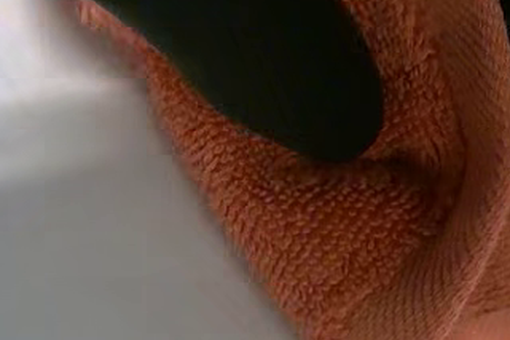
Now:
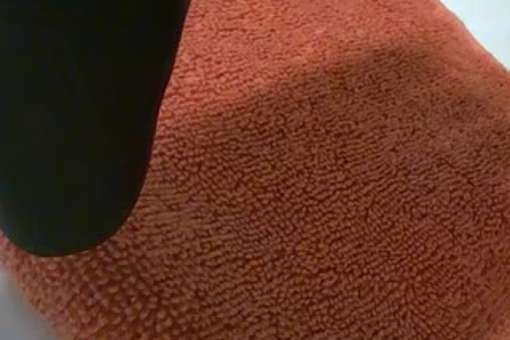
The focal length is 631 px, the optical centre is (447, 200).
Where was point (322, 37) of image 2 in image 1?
moved
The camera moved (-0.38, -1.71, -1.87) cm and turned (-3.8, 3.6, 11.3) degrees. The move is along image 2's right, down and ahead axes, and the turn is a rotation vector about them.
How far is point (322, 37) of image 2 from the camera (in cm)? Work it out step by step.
In image 1: it moved, so can't triangulate
Depth by eye: about 21.3 cm
